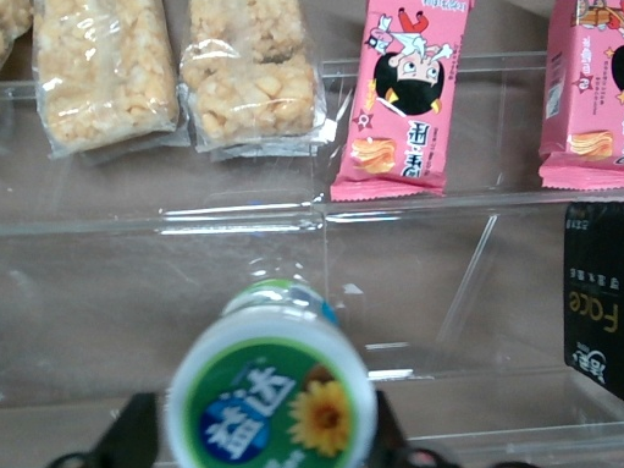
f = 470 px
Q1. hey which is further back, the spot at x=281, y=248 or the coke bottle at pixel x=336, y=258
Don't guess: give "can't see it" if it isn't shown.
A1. can't see it

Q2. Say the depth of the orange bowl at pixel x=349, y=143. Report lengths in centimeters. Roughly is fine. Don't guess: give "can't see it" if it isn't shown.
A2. can't see it

Q3. Do you have the green gum in sight? (Y/N)
A3. Y

